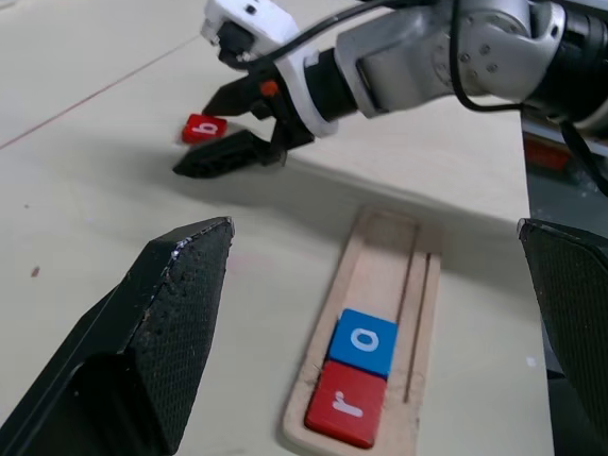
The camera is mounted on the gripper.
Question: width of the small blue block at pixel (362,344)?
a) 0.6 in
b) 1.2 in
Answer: b

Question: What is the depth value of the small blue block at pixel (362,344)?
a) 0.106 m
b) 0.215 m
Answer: b

